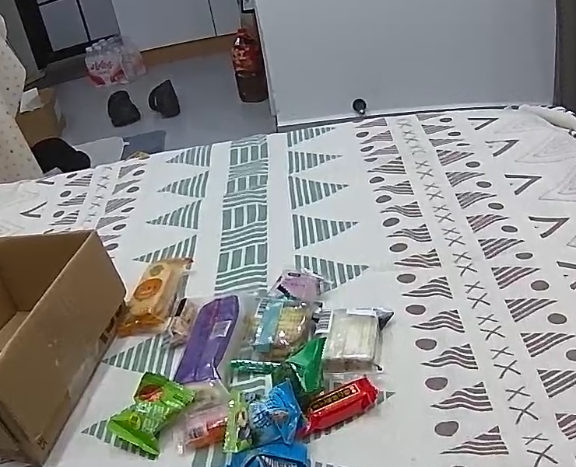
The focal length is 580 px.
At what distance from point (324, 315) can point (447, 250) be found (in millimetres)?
167

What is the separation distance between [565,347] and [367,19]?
1433mm

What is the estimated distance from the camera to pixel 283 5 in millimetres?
1640

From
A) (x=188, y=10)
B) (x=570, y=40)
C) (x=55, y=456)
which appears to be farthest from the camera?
(x=188, y=10)

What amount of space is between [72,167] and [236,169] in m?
1.271

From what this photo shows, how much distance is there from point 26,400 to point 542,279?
0.463 m

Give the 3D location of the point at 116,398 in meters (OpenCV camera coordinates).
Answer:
(-0.148, 0.140, 0.471)

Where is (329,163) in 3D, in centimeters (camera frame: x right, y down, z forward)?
(5.5, -9.3, 76.6)

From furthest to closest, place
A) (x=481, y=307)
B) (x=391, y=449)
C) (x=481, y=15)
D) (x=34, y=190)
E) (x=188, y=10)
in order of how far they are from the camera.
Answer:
1. (x=188, y=10)
2. (x=481, y=15)
3. (x=34, y=190)
4. (x=481, y=307)
5. (x=391, y=449)

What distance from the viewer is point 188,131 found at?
211.1 centimetres

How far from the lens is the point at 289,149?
2.679 feet

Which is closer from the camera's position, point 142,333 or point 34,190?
point 142,333

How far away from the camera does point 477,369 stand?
439mm

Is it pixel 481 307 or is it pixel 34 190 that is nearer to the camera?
pixel 481 307

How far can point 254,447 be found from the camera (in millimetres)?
392

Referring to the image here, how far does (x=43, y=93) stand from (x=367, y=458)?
239.2 centimetres

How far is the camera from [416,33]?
1682mm

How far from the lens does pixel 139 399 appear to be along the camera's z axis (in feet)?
1.395

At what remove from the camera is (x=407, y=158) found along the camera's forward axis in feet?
2.423

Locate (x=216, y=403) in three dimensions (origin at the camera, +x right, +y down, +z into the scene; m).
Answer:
(-0.055, 0.131, 0.434)

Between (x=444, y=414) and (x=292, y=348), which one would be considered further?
(x=292, y=348)

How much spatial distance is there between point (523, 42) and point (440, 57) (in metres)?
0.279

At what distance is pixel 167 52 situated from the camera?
2893 mm
